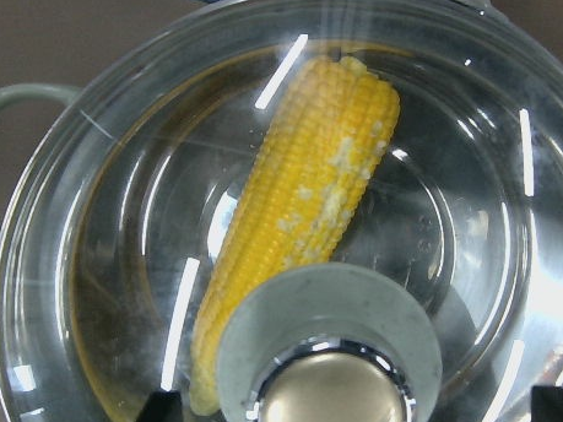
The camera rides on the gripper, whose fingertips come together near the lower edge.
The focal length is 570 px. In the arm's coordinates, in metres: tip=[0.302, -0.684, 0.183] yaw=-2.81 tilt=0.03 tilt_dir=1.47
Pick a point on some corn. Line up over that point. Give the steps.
Corn: pixel (328, 135)
Where the gripper would land: (353, 403)
Gap right in the picture ≈ -0.005 m
Gap up in the picture ≈ 0.074 m
Picture right, in the arm's axes = (cos(yaw), sin(yaw)) = (cos(-2.81), sin(-2.81)) = (-0.946, -0.326)
Picture up, in the arm's axes = (-sin(yaw), cos(yaw)) = (0.326, -0.946)
Move = gap right × picture right + gap up × picture up = -0.005 × (-0.946, -0.326) + 0.074 × (0.326, -0.946) = (0.029, -0.068) m
New position = tip + move = (0.302, -0.684) + (0.029, -0.068) = (0.331, -0.752) m
Distance to move = √(0.029² + (-0.068)²) = 0.074 m
Lined up before moving (within 0.02 m)? 0.074 ≥ 0.02, so no
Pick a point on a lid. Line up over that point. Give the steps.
Lid: pixel (502, 211)
Where the gripper would land: (353, 403)
Gap right in the picture ≈ 0.076 m
Gap up in the picture ≈ 0.036 m
Picture right, in the arm's axes = (cos(yaw), sin(yaw)) = (cos(-2.81), sin(-2.81)) = (-0.946, -0.326)
Picture up, in the arm's axes = (-sin(yaw), cos(yaw)) = (0.326, -0.946)
Move = gap right × picture right + gap up × picture up = 0.076 × (-0.946, -0.326) + 0.036 × (0.326, -0.946) = (-0.060, -0.059) m
New position = tip + move = (0.302, -0.684) + (-0.060, -0.059) = (0.242, -0.743) m
Distance to move = √((-0.060)² + (-0.059)²) = 0.084 m
Lined up before moving (within 0.02 m)? 0.084 ≥ 0.02, so no
